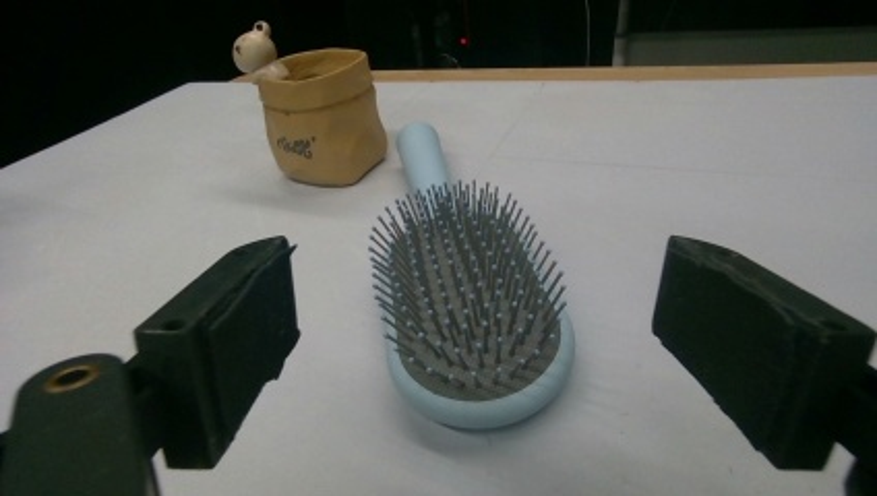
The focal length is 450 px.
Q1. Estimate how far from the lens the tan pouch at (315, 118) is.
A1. 28.4cm

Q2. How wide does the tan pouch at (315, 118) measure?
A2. 7.5cm

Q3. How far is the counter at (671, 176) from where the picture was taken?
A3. 26.0cm

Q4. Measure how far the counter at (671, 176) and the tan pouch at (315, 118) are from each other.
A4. 21.8cm

